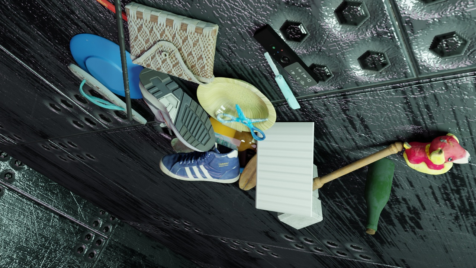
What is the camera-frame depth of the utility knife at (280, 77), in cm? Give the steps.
Opposite edges: (264, 53), (296, 109)
True size parallel to the image plane ≈ 12.7 cm
Size in the image = √((296 - 264)² + (109 - 53)²) = 64 px
Focal length ≈ 340 px
Distance from the camera = focal length · true size / size in the image = 340 · 12.7 / 64 = 67.5 cm
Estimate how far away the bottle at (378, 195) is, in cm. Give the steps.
Opposite edges: (382, 158), (371, 234)
True size parallel to the image plane ≈ 17.0 cm
Size in the image = √((382 - 371)² + (234 - 158)²) = 77 px
Distance from the camera = focal length · true size / size in the image = 340 · 17.0 / 77 = 75.1 cm
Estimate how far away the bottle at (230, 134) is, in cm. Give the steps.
Opposite edges: (209, 117), (255, 149)
True size parallel to the image plane ≈ 14.0 cm
Size in the image = √((255 - 209)² + (149 - 117)²) = 56 px
Distance from the camera = focal length · true size / size in the image = 340 · 14.0 / 56 = 85.0 cm
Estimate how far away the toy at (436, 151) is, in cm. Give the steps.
Opposite edges: (406, 162), (466, 150)
True size parallel to the image plane ≈ 12.1 cm
Size in the image = √((466 - 406)² + (162 - 150)²) = 61 px
Distance from the camera = focal length · true size / size in the image = 340 · 12.1 / 61 = 67.4 cm
